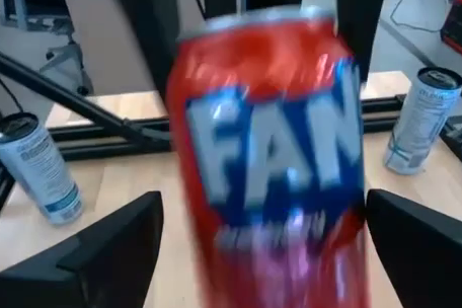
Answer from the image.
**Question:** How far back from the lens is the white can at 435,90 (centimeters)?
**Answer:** 41.0 centimetres.

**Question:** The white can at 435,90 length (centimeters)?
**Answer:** Around 15.7 centimetres, longest side.

